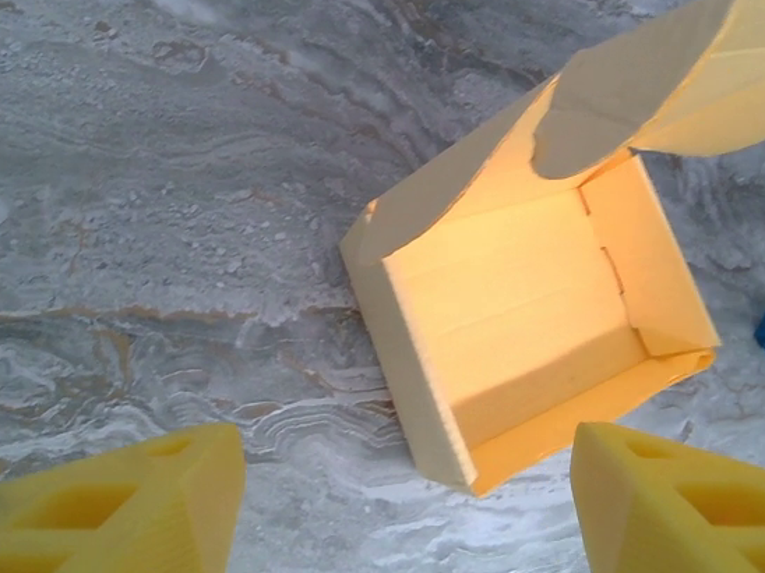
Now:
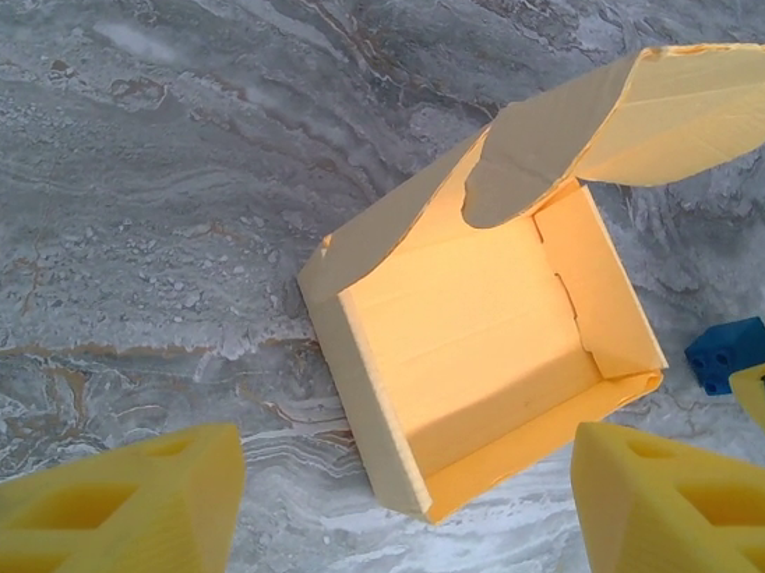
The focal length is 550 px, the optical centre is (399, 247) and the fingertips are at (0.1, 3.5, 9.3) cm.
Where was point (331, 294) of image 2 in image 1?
[376, 260]
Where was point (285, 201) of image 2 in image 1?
[327, 167]
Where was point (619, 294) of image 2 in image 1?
[671, 270]
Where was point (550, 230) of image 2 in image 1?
[597, 202]
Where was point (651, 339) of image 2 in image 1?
[704, 317]
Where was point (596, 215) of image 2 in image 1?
[648, 186]
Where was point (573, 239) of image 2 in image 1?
[622, 211]
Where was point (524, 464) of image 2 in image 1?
[567, 441]
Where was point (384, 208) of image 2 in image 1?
[433, 169]
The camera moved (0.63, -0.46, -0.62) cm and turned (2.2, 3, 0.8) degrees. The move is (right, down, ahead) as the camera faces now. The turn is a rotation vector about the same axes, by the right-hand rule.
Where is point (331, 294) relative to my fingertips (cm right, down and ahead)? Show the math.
In image 1: (376, 260)
Lens distortion: small
Without the rotation = (376, 260) rotated by (-2.2, -3, -0.8) degrees = (347, 282)
Parallax in x = 347 − 331 = 16 px
Pixels from centre = 347 − 399 = -52 px
Depth = (focal length × move right − pixels from centre × move ahead) / parallax = (550 × 0.63 − (-52) × (-0.62)) / 16 = (346.5 − 32.24) / 16 = 314.26 / 16 = 19.6 cm
Right of the camera = (x − centre x) × depth / focal length = (331 − 399) × 19.6 / 550 = -2.4 cm
Down from the camera = (y − centre y) × depth / focal length = (294 − 247) × 19.6 / 550 = 1.7 cm
Offset = (right, down, depth) − fingertips = (-2.4, 1.7, 19.6) − (0.1, 3.5, 9.3) = (-2.5, -1.8, 10.3) cm
Between the fingers? no
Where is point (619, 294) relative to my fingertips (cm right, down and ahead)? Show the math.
In image 1: (671, 270)
Lens distortion: small
Without the rotation = (671, 270) rotated by (-2.2, -3, -0.8) degrees = (637, 287)
Parallax in x = 637 − 619 = 18 px
Pixels from centre = 637 − 399 = 238 px
Depth = (focal length × move right − pixels from centre × move ahead) / parallax = (550 × 0.63 − 238 × (-0.62)) / 18 = (346.5 − (-147.56)) / 18 = 494.06 / 18 = 27.4 cm
Right of the camera = (x − centre x) × depth / focal length = (619 − 399) × 27.4 / 550 = 11.0 cm
Down from the camera = (y − centre y) × depth / focal length = (294 − 247) × 27.4 / 550 = 2.3 cm
Offset = (right, down, depth) − fingertips = (11.0, 2.3, 27.4) − (0.1, 3.5, 9.3) = (10.9, -1.2, 18.1) cm
Between the fingers? no
